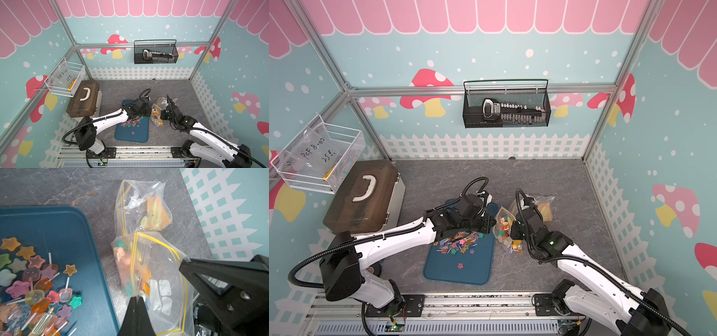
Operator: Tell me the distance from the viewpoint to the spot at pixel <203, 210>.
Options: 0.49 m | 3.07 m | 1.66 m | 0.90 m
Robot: 0.49 m
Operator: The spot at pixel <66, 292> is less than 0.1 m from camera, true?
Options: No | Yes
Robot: No
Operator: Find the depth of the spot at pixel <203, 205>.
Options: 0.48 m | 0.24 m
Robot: 0.48 m
